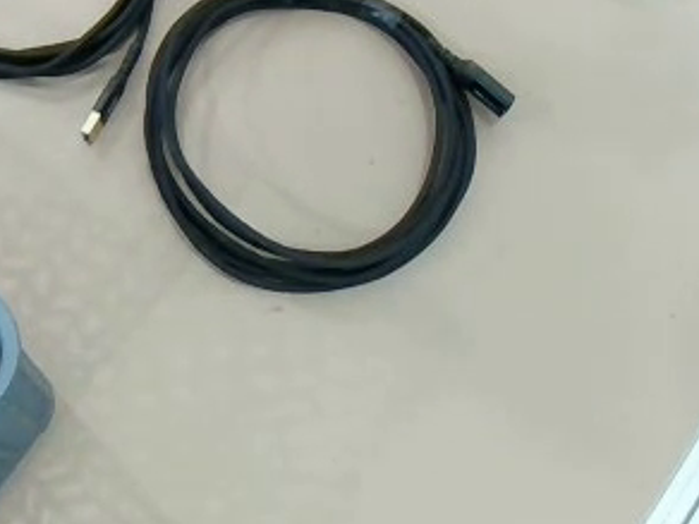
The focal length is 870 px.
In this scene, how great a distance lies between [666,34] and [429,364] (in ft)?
0.831

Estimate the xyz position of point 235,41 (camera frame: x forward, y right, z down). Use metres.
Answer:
(0.443, -0.057, -0.116)

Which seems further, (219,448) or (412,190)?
(412,190)

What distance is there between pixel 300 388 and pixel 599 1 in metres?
0.288

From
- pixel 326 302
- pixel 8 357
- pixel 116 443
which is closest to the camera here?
pixel 8 357

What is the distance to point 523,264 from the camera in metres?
0.435

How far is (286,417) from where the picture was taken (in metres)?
0.396

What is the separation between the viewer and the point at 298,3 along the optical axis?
0.447 meters

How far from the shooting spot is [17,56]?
1.355ft

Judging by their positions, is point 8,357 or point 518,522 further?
point 518,522

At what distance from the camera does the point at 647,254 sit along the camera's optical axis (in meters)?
0.448

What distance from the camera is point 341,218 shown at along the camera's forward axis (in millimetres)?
426

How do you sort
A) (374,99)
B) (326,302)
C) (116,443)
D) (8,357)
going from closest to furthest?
(8,357) < (116,443) < (326,302) < (374,99)

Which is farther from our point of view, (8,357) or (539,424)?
(539,424)

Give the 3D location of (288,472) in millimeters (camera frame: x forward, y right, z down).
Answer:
(390, -27, 96)

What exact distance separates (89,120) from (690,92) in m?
0.337

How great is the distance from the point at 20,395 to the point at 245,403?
0.125 metres

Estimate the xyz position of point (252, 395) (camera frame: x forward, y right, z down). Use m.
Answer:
(0.396, -0.045, 0.062)

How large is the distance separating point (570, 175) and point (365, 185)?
0.112 metres

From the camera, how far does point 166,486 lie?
14.93 inches

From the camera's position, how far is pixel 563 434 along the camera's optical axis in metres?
0.415

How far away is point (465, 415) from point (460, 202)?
106 mm

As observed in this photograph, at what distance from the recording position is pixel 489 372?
0.417 metres
